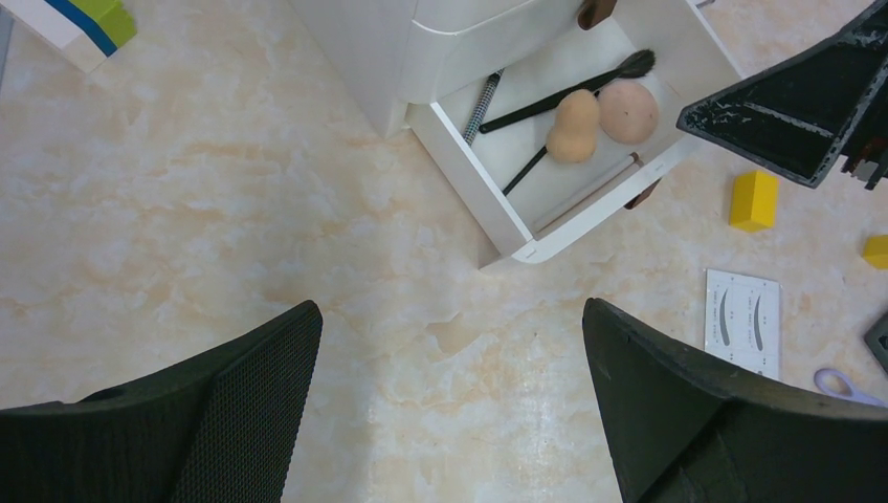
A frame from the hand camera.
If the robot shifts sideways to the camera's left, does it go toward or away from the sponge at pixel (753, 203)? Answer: away from
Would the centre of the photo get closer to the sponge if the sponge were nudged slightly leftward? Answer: yes
